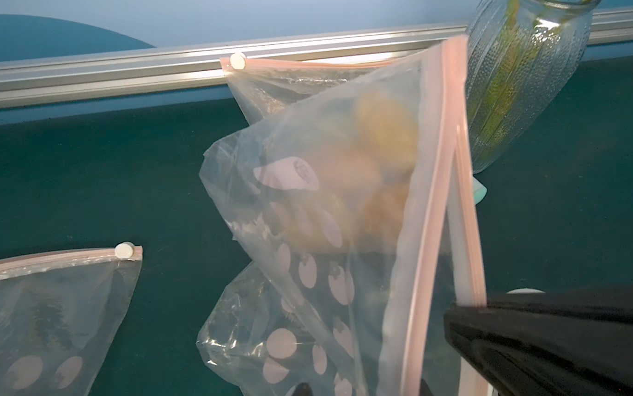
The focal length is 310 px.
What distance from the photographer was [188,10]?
1.195 ft

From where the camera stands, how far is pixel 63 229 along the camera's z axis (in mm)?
354

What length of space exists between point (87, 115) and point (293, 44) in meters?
0.26

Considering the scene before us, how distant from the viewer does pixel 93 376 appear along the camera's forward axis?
11.32 inches

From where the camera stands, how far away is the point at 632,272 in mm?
285

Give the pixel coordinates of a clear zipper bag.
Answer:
[344,245]

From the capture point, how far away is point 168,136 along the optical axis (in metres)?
0.40

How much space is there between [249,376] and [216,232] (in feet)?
0.45

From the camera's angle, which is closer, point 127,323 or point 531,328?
point 531,328

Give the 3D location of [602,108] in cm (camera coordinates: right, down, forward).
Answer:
(40.9, -11.9, 39.1)

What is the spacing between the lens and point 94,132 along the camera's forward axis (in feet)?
1.35

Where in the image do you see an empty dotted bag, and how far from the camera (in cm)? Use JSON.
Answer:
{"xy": [18, 331], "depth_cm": 29.5}

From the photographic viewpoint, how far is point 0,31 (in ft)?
1.19

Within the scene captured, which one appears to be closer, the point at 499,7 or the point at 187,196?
the point at 499,7

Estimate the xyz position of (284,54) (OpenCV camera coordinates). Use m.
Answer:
(-0.034, -0.158, 0.380)

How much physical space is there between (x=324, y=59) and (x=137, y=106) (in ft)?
0.78

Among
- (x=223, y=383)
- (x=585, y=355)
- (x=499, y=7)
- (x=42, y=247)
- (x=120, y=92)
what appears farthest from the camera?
(x=120, y=92)

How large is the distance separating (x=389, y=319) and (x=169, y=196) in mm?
334

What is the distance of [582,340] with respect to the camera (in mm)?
71
